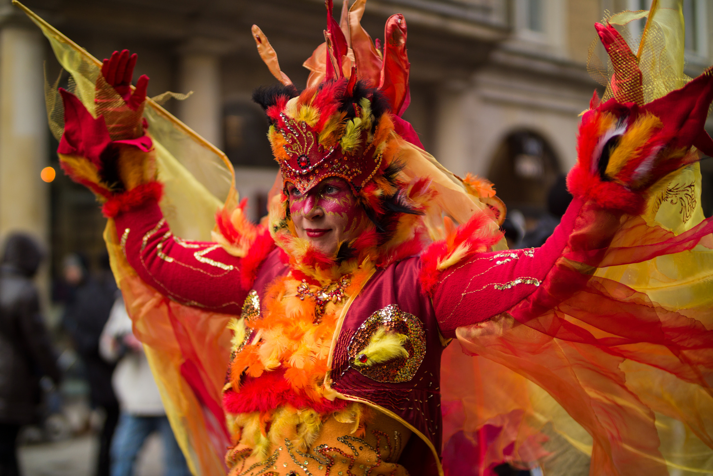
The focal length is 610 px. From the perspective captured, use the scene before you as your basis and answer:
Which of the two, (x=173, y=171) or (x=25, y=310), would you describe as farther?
(x=25, y=310)

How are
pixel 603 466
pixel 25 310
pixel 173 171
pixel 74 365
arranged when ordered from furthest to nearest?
pixel 74 365, pixel 25 310, pixel 173 171, pixel 603 466

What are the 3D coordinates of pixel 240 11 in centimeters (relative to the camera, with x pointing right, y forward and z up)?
(-133, 704, 260)

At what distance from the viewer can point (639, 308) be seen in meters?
1.51

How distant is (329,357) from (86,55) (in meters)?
1.51

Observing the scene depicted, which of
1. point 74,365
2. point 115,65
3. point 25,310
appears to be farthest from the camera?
point 74,365

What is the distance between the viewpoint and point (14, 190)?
20.8ft

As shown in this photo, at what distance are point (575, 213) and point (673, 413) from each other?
700 mm

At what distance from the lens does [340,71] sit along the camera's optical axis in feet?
6.28

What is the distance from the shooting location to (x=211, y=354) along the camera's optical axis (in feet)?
7.97

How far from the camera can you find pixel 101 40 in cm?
675

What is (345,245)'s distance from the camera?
190cm

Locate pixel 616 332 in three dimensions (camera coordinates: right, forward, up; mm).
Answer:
(657, 1548, -237)

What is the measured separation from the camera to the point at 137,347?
4.00 meters

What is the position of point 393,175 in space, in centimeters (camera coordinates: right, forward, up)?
(11, 192, 19)

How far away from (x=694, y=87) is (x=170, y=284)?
1.72 meters

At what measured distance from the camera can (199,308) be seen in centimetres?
224

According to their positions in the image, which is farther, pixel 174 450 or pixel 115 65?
pixel 174 450

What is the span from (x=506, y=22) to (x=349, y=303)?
9382 millimetres

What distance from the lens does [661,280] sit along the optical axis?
1703 millimetres

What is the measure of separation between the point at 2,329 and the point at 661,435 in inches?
145

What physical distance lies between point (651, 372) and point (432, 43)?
803 centimetres
